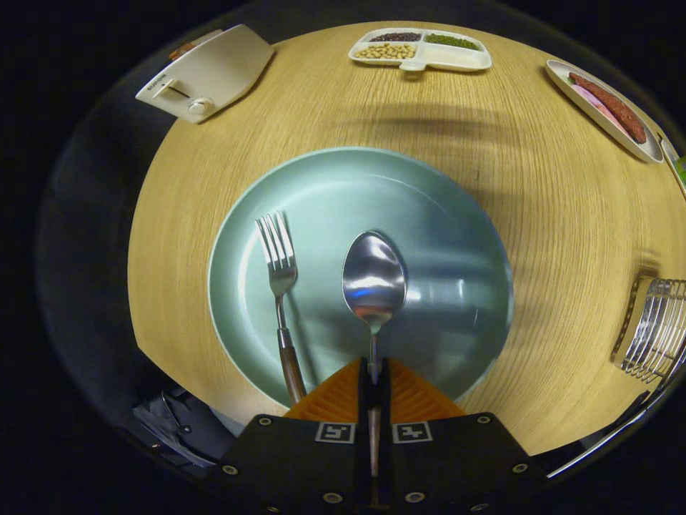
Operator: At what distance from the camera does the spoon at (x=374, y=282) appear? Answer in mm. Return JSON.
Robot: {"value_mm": 147}
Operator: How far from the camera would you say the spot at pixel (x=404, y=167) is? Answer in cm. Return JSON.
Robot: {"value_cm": 13}
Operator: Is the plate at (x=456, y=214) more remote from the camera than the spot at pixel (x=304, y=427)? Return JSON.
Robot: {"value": true}
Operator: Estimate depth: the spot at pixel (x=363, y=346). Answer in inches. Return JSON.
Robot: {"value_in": 6}
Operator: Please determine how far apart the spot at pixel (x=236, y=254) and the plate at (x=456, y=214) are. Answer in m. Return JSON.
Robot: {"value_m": 0.16}
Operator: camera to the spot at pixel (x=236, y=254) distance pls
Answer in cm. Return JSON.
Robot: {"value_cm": 18}
